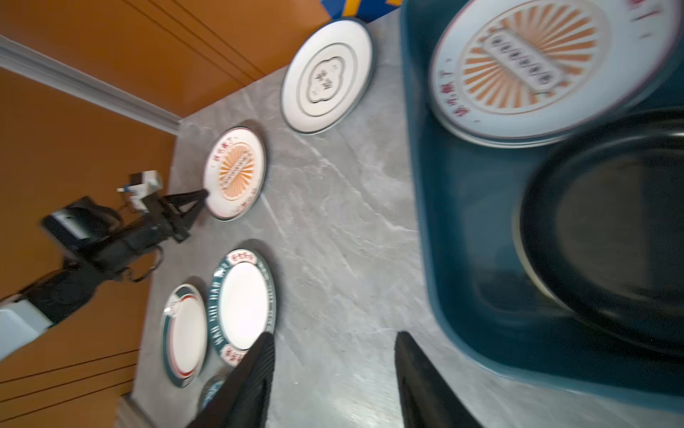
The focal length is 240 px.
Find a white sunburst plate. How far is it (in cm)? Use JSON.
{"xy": [236, 162], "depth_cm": 50.3}
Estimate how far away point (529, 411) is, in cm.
20.2
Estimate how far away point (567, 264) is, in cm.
18.0
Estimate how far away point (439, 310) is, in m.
0.185
